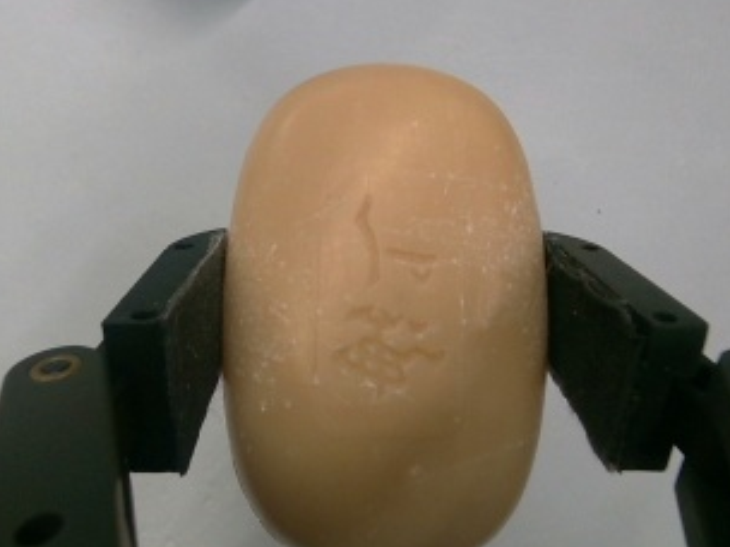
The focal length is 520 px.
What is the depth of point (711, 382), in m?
0.071
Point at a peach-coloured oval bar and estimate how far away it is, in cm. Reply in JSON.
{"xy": [385, 277], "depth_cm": 8.5}
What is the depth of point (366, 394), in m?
0.082
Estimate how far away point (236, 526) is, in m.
0.171
